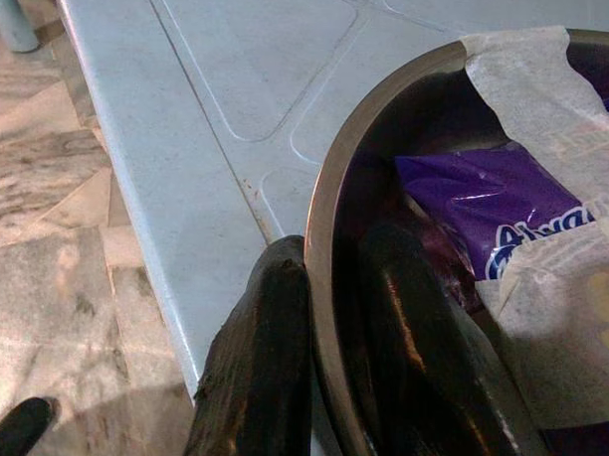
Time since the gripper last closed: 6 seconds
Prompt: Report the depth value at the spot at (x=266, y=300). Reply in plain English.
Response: From the viewpoint of this photo, the spot at (x=266, y=300) is 7.1 centimeters away.

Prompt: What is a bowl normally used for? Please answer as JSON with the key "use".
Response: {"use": "holding food or other items"}

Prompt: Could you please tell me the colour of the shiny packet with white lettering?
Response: Purple

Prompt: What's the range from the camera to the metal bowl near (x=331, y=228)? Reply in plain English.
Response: The estimated depth of the metal bowl near (x=331, y=228) from the camera is 9.6 centimeters.

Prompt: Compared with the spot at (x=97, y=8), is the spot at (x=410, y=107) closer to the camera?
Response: Yep

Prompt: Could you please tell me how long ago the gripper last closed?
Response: The gripper last closed 6 seconds ago.

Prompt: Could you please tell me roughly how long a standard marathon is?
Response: About 42.2 kilometres

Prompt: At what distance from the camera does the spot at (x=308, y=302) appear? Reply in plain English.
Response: The distance between the lens and the spot at (x=308, y=302) is 7.9 centimeters.

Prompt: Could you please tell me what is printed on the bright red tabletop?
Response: The tabletop is actually light blue, not bright red, and has only simple curved lines on it.

